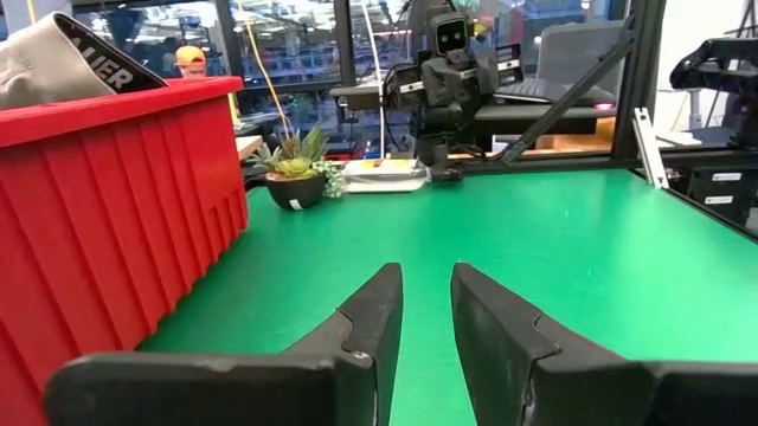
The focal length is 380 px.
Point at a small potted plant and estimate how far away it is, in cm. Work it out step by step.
Pixel: (303, 179)
Edge pixels: (285, 140), (311, 206)
Span in the image = √((311 − 285)² + (206 − 140)²) = 71 px
Physical span ≈ 12.3 cm
Depth = focal length × physical span / span in the image = 380 × 12.3 / 71 = 65.8 cm
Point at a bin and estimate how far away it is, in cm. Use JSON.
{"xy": [124, 207], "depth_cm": 30.5}
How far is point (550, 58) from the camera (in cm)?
176.4
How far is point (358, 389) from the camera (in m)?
0.047
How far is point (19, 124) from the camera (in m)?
0.206
